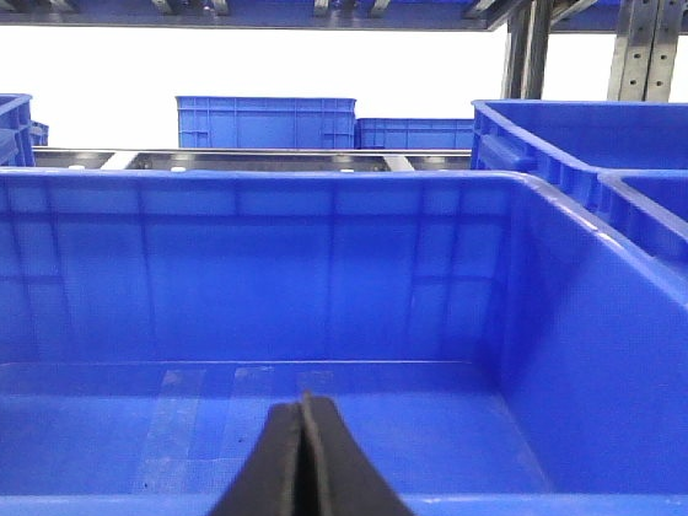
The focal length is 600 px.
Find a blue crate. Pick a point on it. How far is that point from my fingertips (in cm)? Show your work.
Where the fingertips would meet: at (303, 445), depth: about 11.7 cm
Blue crate: at (214, 122), depth: about 125.5 cm
Forward = object depth - fingertip depth = 125.5 - 11.7 = 113.8 cm
Right of the fingertips: about -17.8 cm
Down from the fingertips: about -36.4 cm
Straight-line distance = sqrt(forward^2 + right^2 + down^2) = sqrt(113.8^2 + (-17.8)^2 + (-36.4)^2) = 120.8 cm
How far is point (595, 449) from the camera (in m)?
0.32
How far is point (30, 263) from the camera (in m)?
0.44
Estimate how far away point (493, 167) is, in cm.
60.4
